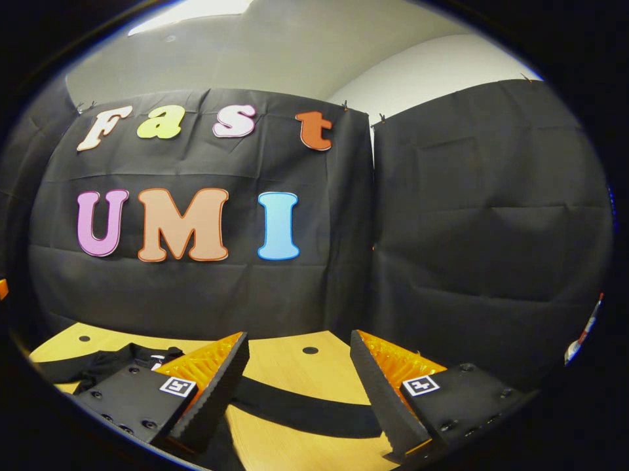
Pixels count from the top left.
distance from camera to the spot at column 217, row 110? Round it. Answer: 93 cm, roughly.
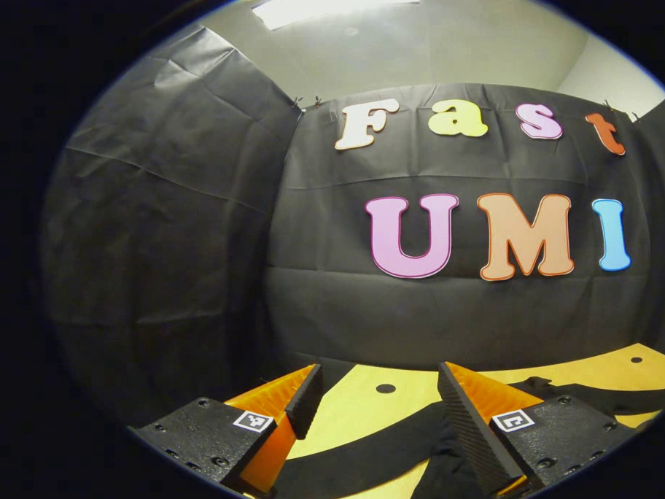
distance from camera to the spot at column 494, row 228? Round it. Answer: 62 cm, roughly.
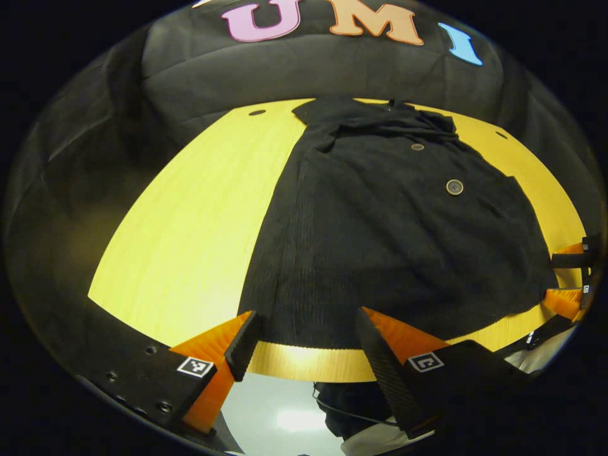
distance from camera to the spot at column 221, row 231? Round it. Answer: 20 cm, roughly.
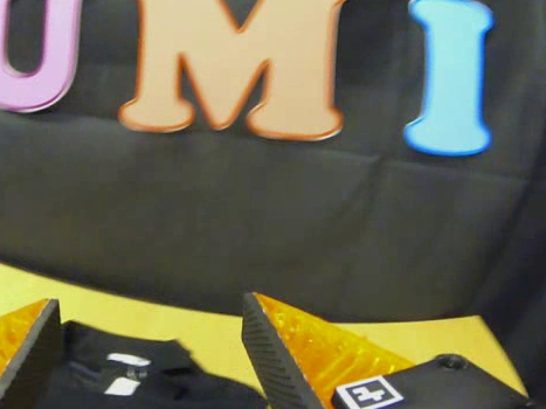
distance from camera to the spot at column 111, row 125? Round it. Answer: 61 cm, roughly.
